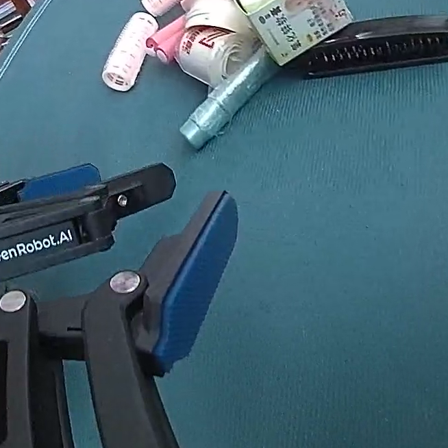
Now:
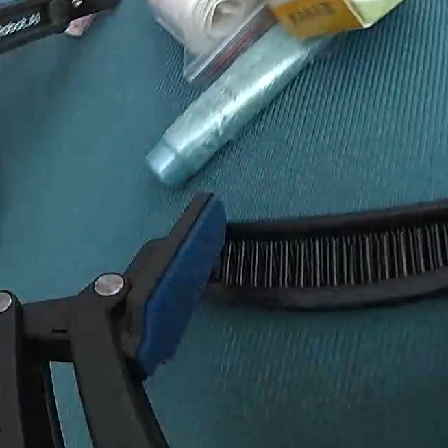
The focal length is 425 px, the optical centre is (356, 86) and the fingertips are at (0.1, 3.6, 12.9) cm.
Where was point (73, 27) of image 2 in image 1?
[116, 84]
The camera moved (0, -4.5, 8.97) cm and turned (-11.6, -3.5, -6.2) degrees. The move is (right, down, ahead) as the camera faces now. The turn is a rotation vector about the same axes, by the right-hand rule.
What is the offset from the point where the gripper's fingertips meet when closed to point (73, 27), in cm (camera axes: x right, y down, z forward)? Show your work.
Same point in image 1: (116, 84)
Lens distortion: too large to triangulate
Depth ≈ 20.4 cm
Right of the camera ≈ -16.4 cm
Down from the camera ≈ -3.4 cm
Offset = (right, down, depth) - fingertips = (-16.4, -3.4, 20.4) - (0.1, 3.6, 12.9) = (-16.5, -7.0, 7.5) cm
Would closing now pinch that exact spot? no
